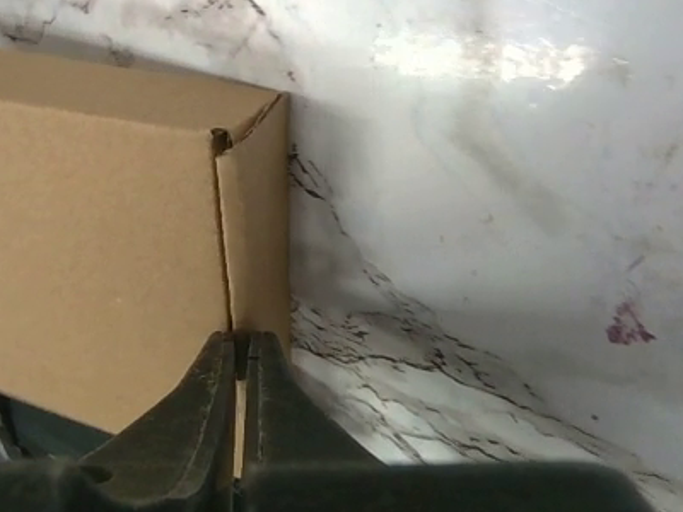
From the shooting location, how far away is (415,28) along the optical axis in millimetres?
112

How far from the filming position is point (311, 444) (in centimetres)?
8.5

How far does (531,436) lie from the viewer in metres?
0.141

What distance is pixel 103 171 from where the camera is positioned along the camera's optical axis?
0.131 meters

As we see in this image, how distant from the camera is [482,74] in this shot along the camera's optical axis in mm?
109

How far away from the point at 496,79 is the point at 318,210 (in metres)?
0.052

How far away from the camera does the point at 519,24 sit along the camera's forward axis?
0.335 ft

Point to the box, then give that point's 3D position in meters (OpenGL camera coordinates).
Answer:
(31, 222), at (-0.072, 0.008, -0.149)

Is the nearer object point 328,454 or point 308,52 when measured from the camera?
point 328,454

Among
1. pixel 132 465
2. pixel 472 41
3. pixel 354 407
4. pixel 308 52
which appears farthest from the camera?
pixel 354 407

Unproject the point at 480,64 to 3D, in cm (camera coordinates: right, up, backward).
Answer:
(2.2, 3.0, -10.9)

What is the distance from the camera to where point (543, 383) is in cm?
13.2

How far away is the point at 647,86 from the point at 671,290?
0.106 ft

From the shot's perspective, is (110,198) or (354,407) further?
(354,407)

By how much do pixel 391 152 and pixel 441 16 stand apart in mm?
28

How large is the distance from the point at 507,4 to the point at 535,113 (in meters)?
0.017

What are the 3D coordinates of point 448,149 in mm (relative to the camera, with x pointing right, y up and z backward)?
(18, 19, -120)

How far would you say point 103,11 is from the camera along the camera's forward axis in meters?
0.159
